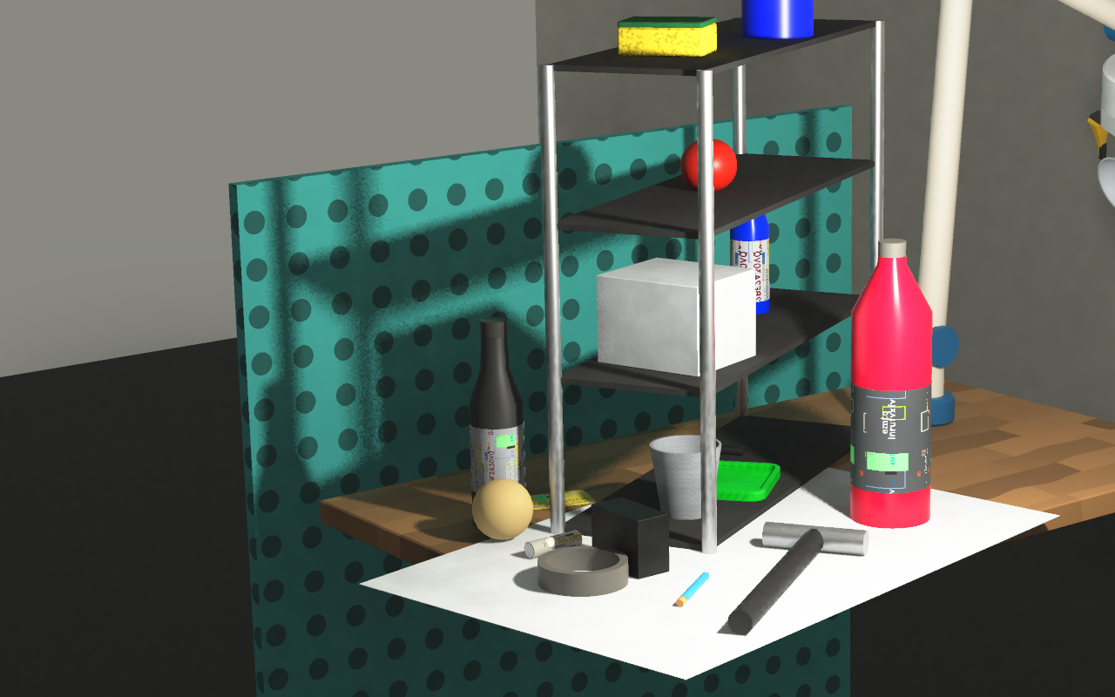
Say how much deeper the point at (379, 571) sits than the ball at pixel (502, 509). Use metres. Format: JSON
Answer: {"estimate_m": 0.4}
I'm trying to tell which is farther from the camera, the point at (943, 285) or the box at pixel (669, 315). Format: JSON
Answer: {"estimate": "point at (943, 285)"}
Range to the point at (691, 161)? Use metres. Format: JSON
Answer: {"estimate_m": 2.8}
